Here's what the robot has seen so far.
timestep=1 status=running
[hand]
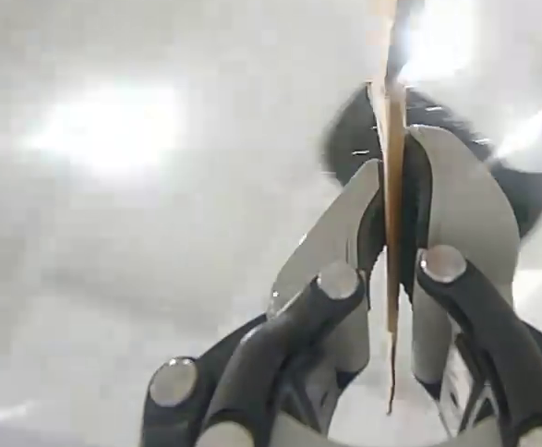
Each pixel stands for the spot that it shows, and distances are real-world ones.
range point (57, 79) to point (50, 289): 1.85 meters.
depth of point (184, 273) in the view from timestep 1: 4.17 meters.
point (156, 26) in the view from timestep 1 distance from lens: 3.45 meters.
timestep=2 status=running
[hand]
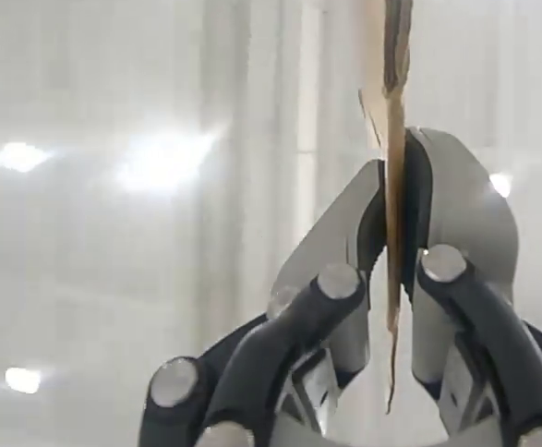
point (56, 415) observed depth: 4.84 meters.
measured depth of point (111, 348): 4.71 meters.
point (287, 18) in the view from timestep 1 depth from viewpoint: 3.28 meters.
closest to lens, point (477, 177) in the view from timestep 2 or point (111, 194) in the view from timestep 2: Point (477, 177) in the view from timestep 2.
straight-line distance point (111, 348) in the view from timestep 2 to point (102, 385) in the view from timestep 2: 0.35 meters.
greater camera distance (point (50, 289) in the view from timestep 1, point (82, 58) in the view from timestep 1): Point (50, 289) in the view from timestep 1.
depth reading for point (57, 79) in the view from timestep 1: 3.69 meters.
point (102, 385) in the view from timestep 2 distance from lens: 4.73 meters.
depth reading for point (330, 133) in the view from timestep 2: 4.09 meters.
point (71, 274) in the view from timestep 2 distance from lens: 4.67 meters.
